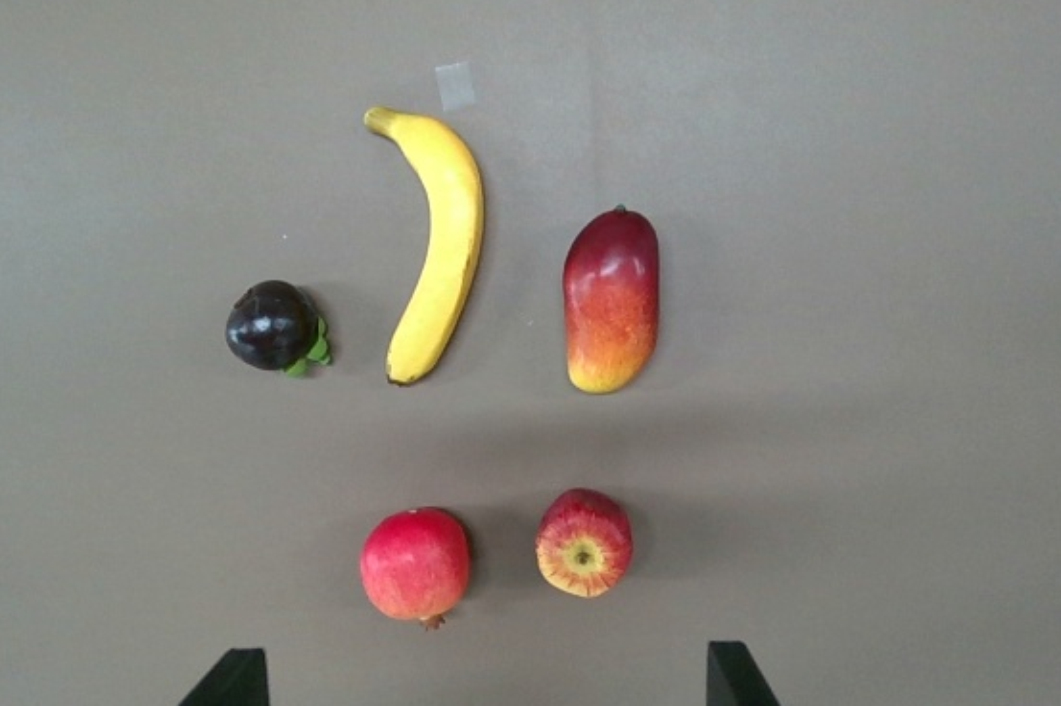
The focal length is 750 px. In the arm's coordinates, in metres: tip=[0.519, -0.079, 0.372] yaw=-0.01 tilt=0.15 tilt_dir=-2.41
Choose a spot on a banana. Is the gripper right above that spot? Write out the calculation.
Banana: at (432, 150)
Spot straight below the gripper: (579, 378)
Gap right in the image ≈ -0.097 m
Gap up in the image ≈ 0.150 m
Image right, in the arm's axes = (cos(yaw), sin(yaw)) = (cos(-0.01), sin(-0.01)) = (1.000, -0.010)
Image up, in the arm's axes = (-sin(yaw), cos(yaw)) = (0.010, 1.000)
Move = gap right · image right + gap up · image up = -0.097 · (1.000, -0.010) + 0.150 · (0.010, 1.000) = (-0.096, 0.151) m
Target = tip + move = (0.519, -0.079) + (-0.096, 0.151) = (0.423, 0.072) m
Distance to move = √((-0.096)² + 0.151²) = 0.179 m
Lined up (within 0.02 m)? 0.179 ≥ 0.02, so no
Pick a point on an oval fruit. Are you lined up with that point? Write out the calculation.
Oval fruit: at (613, 267)
Spot straight below the gripper: (579, 378)
Gap right in the image ≈ 0.022 m
Gap up in the image ≈ 0.073 m
Image right, in the arm's axes = (cos(yaw), sin(yaw)) = (cos(-0.01), sin(-0.01)) = (1.000, -0.010)
Image up, in the arm's axes = (-sin(yaw), cos(yaw)) = (0.010, 1.000)
Move = gap right · image right + gap up · image up = 0.022 · (1.000, -0.010) + 0.073 · (0.010, 1.000) = (0.023, 0.073) m
Target = tip + move = (0.519, -0.079) + (0.023, 0.073) = (0.542, -0.006) m
Distance to move = √(0.023² + 0.073²) = 0.077 m
Lined up (within 0.02 m)? 0.077 ≥ 0.02, so no
